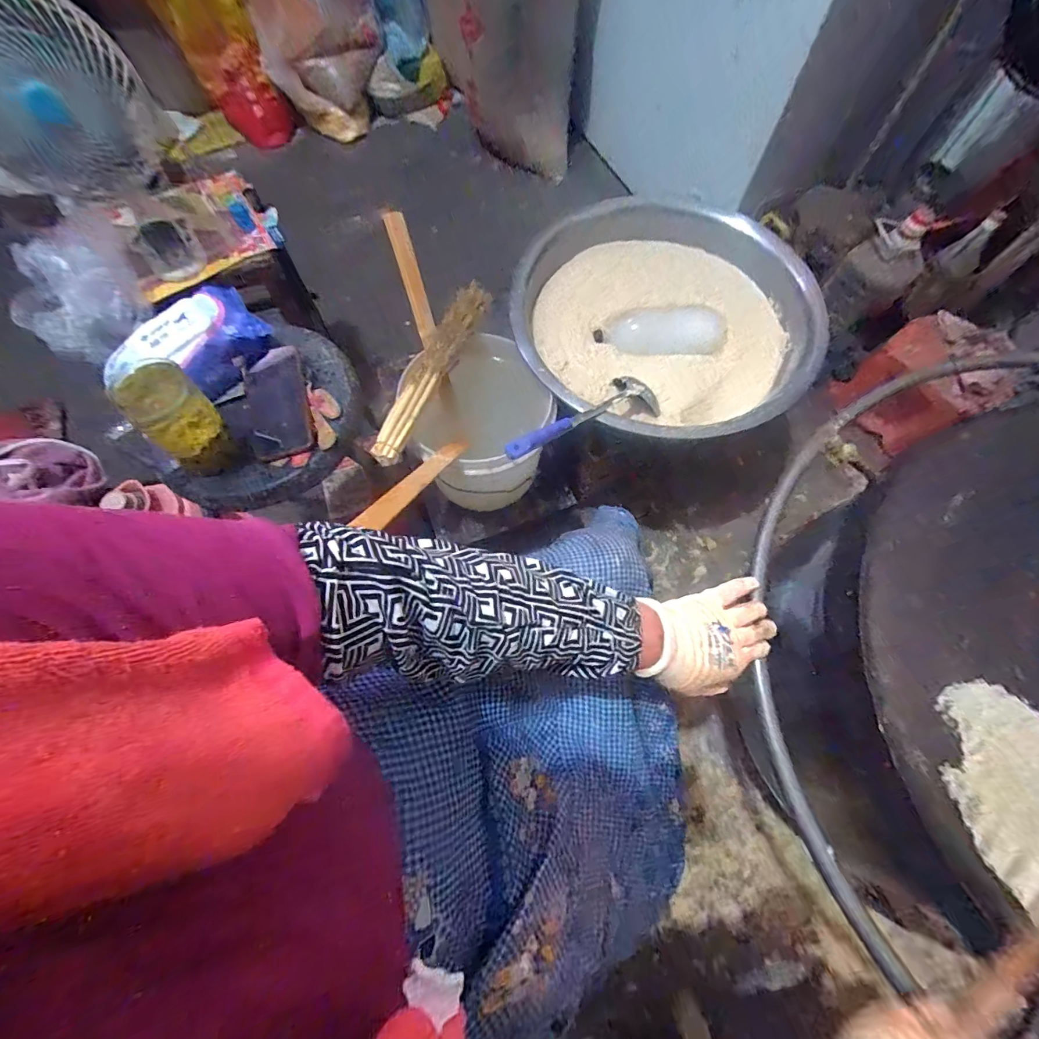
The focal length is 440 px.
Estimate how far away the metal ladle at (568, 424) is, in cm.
67.8
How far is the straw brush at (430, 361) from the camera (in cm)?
70.8
